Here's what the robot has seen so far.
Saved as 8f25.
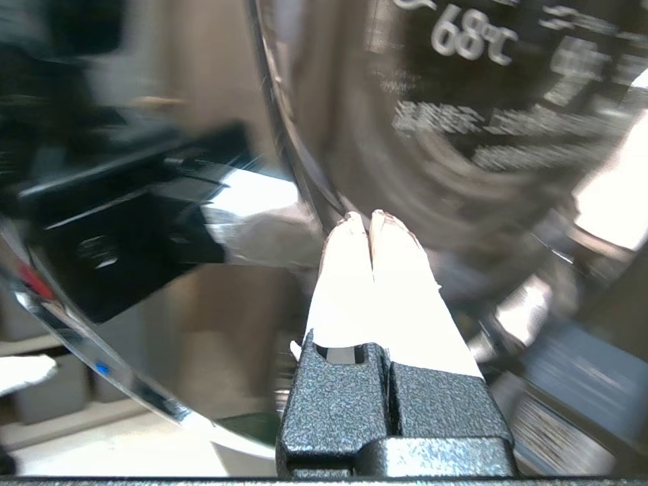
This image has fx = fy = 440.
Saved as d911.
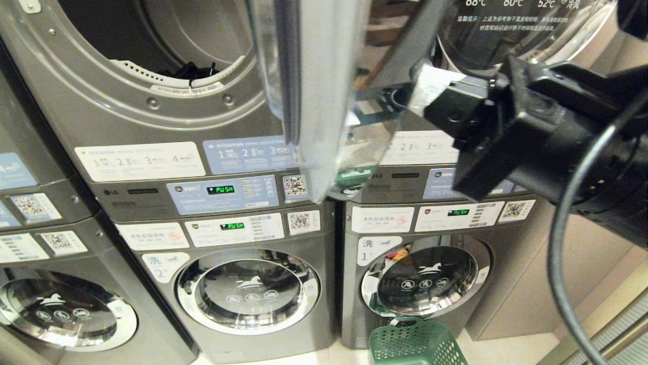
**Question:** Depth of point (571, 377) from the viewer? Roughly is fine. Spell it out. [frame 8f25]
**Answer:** four hundred ninety-nine millimetres

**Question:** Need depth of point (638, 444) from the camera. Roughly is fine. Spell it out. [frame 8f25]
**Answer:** four hundred fifty-six millimetres

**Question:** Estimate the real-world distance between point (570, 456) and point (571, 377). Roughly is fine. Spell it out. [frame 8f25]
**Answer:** one hundred two millimetres

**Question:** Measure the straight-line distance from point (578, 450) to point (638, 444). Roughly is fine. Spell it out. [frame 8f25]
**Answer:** seventy-one millimetres

